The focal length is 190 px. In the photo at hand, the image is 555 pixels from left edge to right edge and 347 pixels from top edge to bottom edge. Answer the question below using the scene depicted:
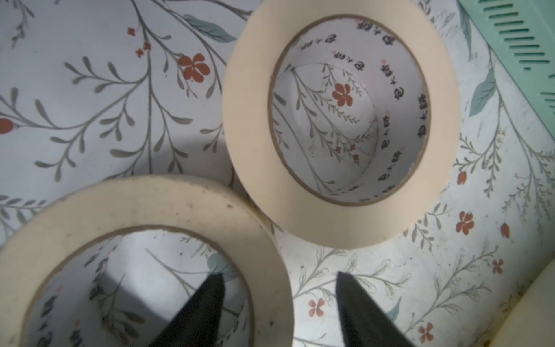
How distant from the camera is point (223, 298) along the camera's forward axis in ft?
0.32

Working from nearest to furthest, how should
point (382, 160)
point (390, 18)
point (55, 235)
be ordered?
point (55, 235) < point (390, 18) < point (382, 160)

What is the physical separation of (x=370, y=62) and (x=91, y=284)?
7.17 inches

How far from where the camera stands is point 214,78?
0.362 ft

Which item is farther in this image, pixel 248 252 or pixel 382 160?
pixel 382 160

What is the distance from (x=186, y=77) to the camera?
108mm

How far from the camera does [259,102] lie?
8.0 centimetres

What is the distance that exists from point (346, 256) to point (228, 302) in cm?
7.7

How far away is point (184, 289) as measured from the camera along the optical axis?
0.355ft

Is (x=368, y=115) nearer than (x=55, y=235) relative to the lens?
No

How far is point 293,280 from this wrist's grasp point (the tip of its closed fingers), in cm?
2.9

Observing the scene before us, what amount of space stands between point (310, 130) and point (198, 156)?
68 mm

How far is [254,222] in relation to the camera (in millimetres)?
77

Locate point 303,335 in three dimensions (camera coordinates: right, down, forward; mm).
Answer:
(17, 95, 121)

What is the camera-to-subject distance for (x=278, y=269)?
0.08 m

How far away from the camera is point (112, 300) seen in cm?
10.2

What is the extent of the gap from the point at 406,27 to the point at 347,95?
0.136 feet

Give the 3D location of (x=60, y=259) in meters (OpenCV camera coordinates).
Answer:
(-0.075, 0.028, 0.067)

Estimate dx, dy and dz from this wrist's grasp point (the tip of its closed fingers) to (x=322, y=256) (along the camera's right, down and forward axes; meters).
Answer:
(0.029, -0.001, 0.028)

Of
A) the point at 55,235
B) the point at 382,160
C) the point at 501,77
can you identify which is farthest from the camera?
the point at 501,77

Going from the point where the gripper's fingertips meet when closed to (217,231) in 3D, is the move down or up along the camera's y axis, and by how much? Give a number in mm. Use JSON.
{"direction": "up", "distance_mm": 29}

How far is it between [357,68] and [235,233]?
4.51 inches

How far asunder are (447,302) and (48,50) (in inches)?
11.05

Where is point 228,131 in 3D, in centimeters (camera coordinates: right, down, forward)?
(-1.9, -1.5, 7.8)

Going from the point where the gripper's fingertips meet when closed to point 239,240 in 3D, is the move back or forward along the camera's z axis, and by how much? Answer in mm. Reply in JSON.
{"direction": "back", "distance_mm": 19}

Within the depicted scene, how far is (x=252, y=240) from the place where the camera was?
0.08 m

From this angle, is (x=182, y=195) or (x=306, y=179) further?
(x=306, y=179)
